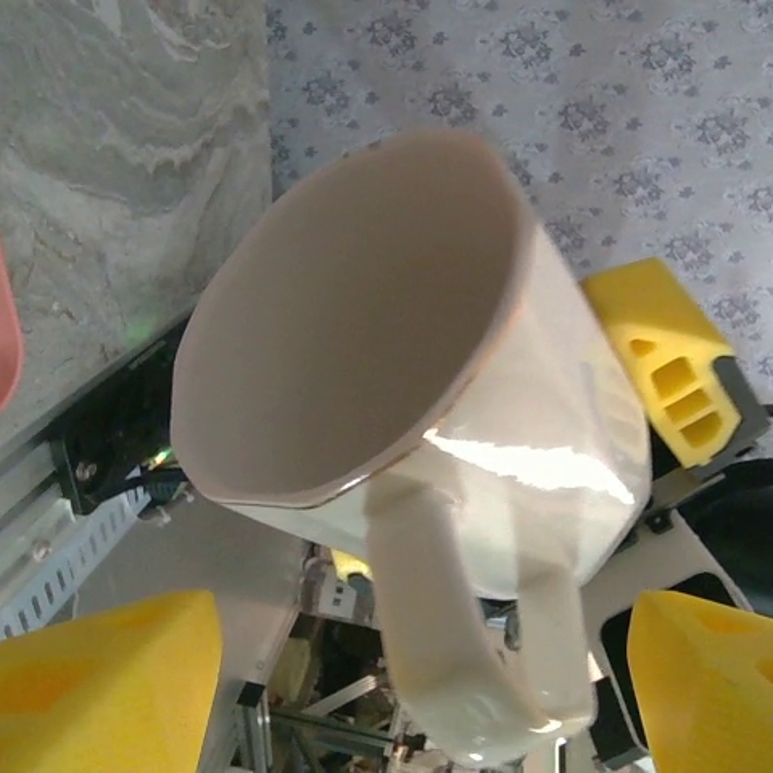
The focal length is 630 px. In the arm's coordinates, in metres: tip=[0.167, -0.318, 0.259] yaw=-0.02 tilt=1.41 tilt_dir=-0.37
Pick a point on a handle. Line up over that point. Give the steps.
Handle: pixel (480, 712)
Spot straight below the gripper: (402, 621)
Gap right in the image ≈ -0.011 m (measured parallel to the ground, though from here the point appears right of the landing spot)
Gap up in the image ≈ 0.000 m
Image right, in the arm's axes = (cos(yaw), sin(yaw)) = (cos(-0.02), sin(-0.02)) = (1.000, -0.020)
Image up, in the arm's axes = (-sin(yaw), cos(yaw)) = (0.020, 1.000)
Move = gap right · image right + gap up · image up = -0.011 · (1.000, -0.020) + 0.000 · (0.020, 1.000) = (-0.011, 0.000) m
Target = tip + move = (0.167, -0.318) + (-0.011, 0.000) = (0.156, -0.318) m
Length of the move = √((-0.011)² + 0.000²) = 0.011 m
Lined up to begin with (within 0.02 m)? 0.011 < 0.02, so yes
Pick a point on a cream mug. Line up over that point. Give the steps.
Cream mug: pixel (451, 406)
Spot straight below the gripper: (402, 621)
Gap right in the image ≈ 0.023 m
Gap up in the image ≈ 0.022 m
Image right, in the arm's axes = (cos(yaw), sin(yaw)) = (cos(-0.02), sin(-0.02)) = (1.000, -0.020)
Image up, in the arm's axes = (-sin(yaw), cos(yaw)) = (0.020, 1.000)
Move = gap right · image right + gap up · image up = 0.023 · (1.000, -0.020) + 0.022 · (0.020, 1.000) = (0.023, 0.022) m
Target = tip + move = (0.167, -0.318) + (0.023, 0.022) = (0.190, -0.296) m
Length of the move = √(0.023² + 0.022²) = 0.032 m
Lined up to begin with (within 0.02 m)? 0.032 ≥ 0.02, so no
